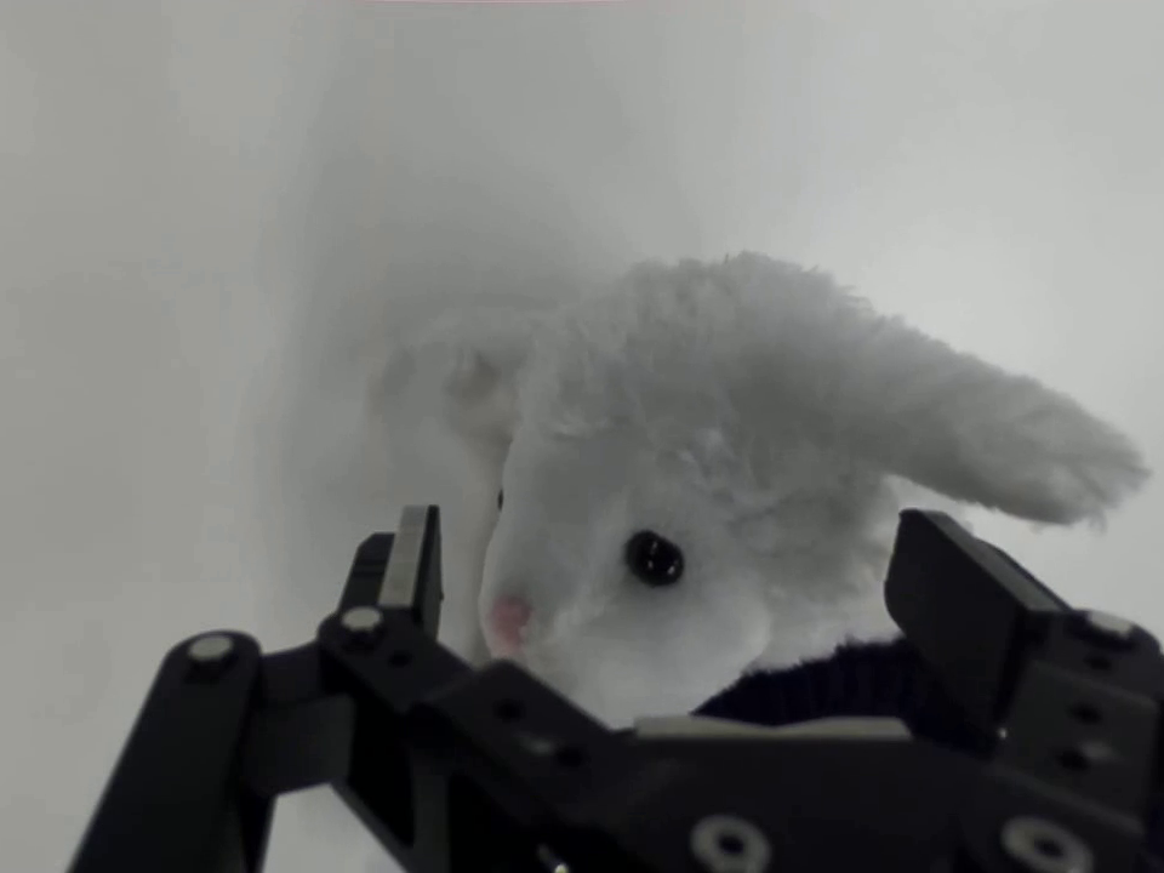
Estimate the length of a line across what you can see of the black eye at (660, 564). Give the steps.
Physical size: about 1.3 cm
Edge pixels: (625, 544), (681, 576)
Apparent size = sqrt((681 - 625)^2 + (576 - 544)^2) = 64 px
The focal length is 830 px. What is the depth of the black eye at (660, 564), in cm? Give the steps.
Depth = focal length * physical size / apparent size = 830 * 1.3 / 64 = 16.9 cm
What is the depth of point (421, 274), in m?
0.248
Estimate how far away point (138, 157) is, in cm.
23.3
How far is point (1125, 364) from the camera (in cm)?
28.1
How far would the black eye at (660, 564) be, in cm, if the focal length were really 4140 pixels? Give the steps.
Depth = focal length * physical size / apparent size = 4140 * 1.3 / 64 = 84.1 cm
